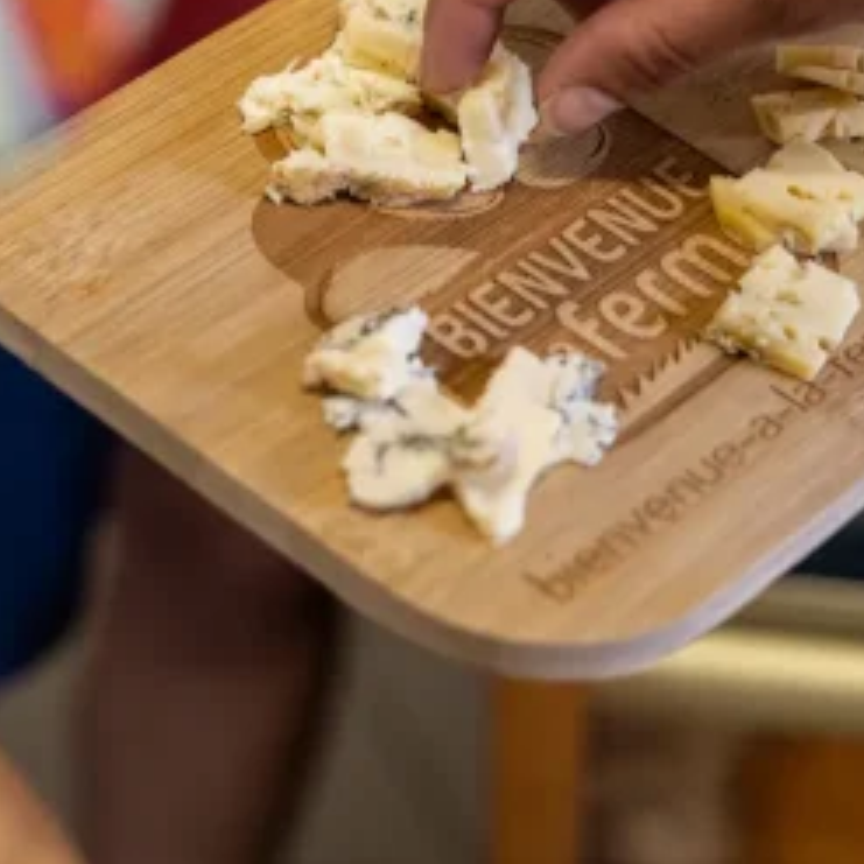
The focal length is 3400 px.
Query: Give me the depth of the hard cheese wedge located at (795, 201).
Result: 620 millimetres
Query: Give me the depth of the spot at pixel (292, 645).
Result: 924 millimetres
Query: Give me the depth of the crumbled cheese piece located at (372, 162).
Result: 627 millimetres
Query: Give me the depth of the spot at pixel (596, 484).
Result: 585 millimetres
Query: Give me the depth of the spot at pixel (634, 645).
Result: 563 millimetres
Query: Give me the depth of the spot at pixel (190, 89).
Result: 657 millimetres
